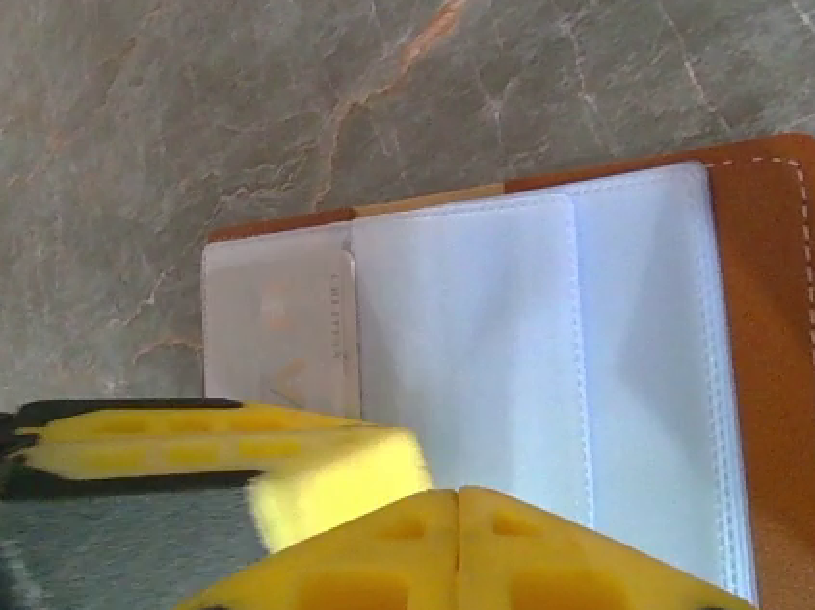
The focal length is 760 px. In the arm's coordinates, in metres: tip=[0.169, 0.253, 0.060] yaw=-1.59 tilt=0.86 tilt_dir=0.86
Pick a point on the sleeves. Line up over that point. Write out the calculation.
Sleeves: pixel (532, 347)
Spot straight below the gripper: (623, 469)
Offset right in the image: about -0.017 m
Offset up in the image: about 0.019 m
Image right, in the arm's axes = (cos(yaw), sin(yaw)) = (cos(-1.59), sin(-1.59)) = (-0.019, -1.000)
Image up, in the arm's axes = (-sin(yaw), cos(yaw)) = (1.000, -0.019)
Move = offset right * image right + offset up * image up = -0.017 * (-0.019, -1.000) + 0.019 * (1.000, -0.019) = (0.019, 0.017) m
New position = tip + move = (0.169, 0.253) + (0.019, 0.017) = (0.188, 0.270) m
Length of the move = sqrt(0.019^2 + 0.017^2) = 0.025 m
Already lined up (within 0.02 m)? 0.025 >= 0.02, so no
